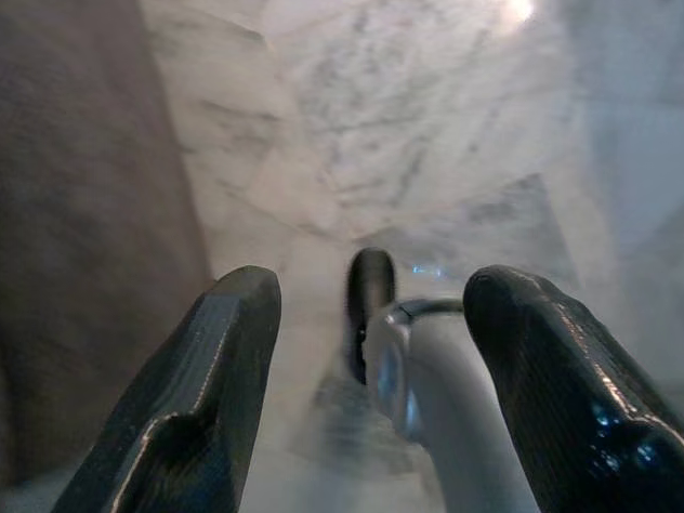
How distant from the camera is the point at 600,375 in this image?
0.201 feet

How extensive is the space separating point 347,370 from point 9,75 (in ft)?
1.73

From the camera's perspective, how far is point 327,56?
635mm

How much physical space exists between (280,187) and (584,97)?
0.46 m

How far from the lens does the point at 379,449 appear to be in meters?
0.66

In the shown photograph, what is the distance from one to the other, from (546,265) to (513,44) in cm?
32.2

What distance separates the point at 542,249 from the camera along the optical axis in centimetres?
63.6

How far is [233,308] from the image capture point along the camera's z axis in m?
0.07

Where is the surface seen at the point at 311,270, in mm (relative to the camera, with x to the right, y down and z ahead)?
(-45, 20, 651)

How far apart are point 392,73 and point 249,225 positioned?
30.4 cm

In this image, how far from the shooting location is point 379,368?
340mm

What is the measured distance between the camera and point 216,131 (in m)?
0.65

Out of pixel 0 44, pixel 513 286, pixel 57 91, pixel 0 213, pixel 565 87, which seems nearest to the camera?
pixel 513 286

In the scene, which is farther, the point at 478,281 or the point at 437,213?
the point at 437,213

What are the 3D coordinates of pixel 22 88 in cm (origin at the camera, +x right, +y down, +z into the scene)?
(-18.6, -9.8, 25.6)

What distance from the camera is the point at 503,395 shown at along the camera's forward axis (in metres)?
0.08

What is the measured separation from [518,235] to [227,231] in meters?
0.43

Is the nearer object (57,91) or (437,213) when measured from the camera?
(57,91)

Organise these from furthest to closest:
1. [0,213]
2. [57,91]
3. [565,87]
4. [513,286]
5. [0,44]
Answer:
[565,87] > [57,91] > [0,44] > [0,213] > [513,286]

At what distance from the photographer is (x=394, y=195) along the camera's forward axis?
0.64 m

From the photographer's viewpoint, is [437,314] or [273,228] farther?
[273,228]

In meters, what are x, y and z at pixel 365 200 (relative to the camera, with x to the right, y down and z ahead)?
(0.034, -0.081, 0.643)

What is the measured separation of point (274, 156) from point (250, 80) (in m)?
0.12
